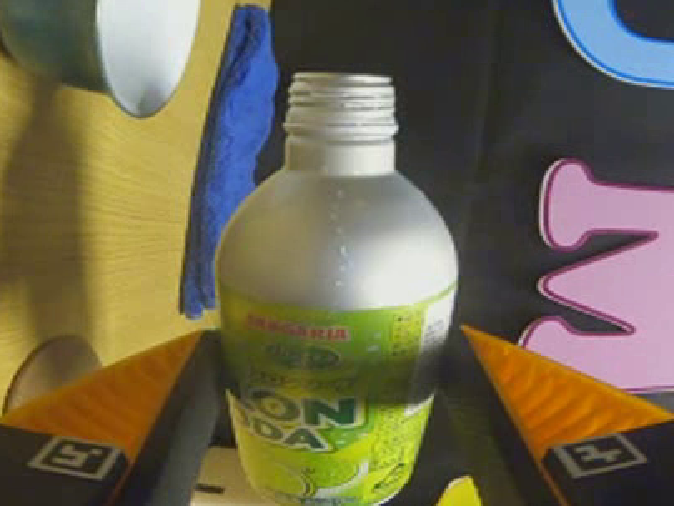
Operator: Which lies at a shorter distance from the camera: the towel located at (228, 153) or the surface at (60, 124)?
Robot: The surface at (60, 124).
Operator: How far does the surface at (568, 39) lie from the point of view of this shot?
Robot: ~498 mm.
Operator: Range to the surface at (27, 278)?
Robot: ~176 mm.
Operator: Work out how far the surface at (163, 393) is from the camera's viewpoint.
Robot: ~112 mm.
Operator: What's the camera's distance to the surface at (272, 183)?
Robot: ~125 mm.
